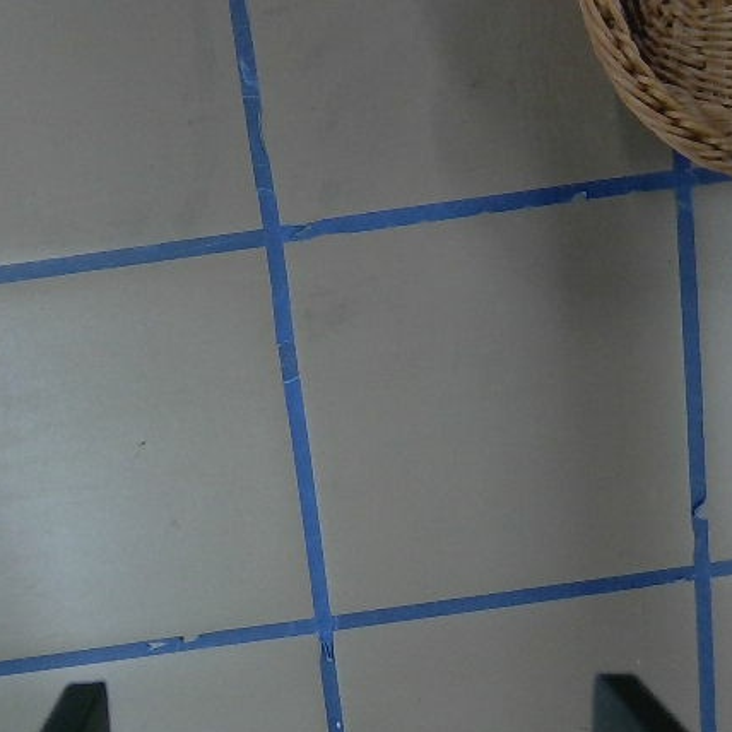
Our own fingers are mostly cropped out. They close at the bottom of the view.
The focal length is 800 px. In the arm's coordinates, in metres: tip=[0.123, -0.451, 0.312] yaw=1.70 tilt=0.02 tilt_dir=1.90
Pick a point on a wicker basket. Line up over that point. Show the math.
Wicker basket: pixel (726, 77)
Where the gripper would land: (301, 457)
Error right in the picture ≈ 0.235 m
Error up in the picture ≈ 0.206 m
Picture right, in the arm's axes = (cos(yaw), sin(yaw)) = (cos(1.70), sin(1.70)) = (-0.129, 0.992)
Picture up, in the arm's axes = (-sin(yaw), cos(yaw)) = (-0.992, -0.129)
Move = error right × picture right + error up × picture up = 0.235 × (-0.129, 0.992) + 0.206 × (-0.992, -0.129) = (-0.235, 0.207) m
Target = tip + move = (0.123, -0.451) + (-0.235, 0.207) = (-0.112, -0.244) m
Distance to move = √((-0.235)² + 0.207²) = 0.313 m
Already lined up (within 0.02 m)? 0.313 ≥ 0.02, so no
